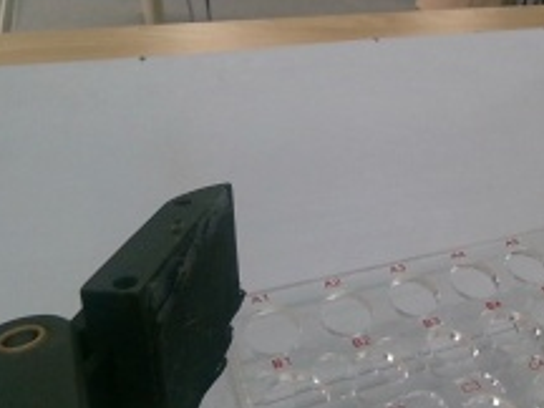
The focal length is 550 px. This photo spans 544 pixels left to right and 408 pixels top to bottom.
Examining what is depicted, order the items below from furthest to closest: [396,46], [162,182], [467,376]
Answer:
[396,46]
[162,182]
[467,376]

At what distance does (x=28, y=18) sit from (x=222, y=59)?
187.4 cm

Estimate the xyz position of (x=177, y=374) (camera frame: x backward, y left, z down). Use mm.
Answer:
(-77, 12, 23)

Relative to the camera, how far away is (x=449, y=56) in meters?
0.466

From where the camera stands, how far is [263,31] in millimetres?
533

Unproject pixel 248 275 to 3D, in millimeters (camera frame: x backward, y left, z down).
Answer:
(-274, 11, 35)

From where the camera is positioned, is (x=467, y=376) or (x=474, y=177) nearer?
(x=467, y=376)

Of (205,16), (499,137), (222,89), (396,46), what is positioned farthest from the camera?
(205,16)

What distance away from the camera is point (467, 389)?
0.150 metres

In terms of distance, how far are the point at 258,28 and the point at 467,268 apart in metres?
0.407

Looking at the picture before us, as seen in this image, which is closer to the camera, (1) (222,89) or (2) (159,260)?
(2) (159,260)

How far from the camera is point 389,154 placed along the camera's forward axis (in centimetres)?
35.3

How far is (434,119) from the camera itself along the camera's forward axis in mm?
390

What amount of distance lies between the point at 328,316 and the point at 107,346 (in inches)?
4.17

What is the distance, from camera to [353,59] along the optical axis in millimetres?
453

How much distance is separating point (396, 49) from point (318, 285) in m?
0.348

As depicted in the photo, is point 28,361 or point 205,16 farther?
point 205,16

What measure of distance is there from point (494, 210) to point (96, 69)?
294 millimetres

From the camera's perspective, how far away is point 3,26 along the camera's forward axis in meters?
1.997

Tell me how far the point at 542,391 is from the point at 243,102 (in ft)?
0.965

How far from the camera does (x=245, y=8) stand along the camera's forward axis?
2242mm

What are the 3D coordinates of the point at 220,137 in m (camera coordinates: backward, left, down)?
(-0.361, 0.031, -0.042)

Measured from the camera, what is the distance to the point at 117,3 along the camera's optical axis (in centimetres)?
220.7
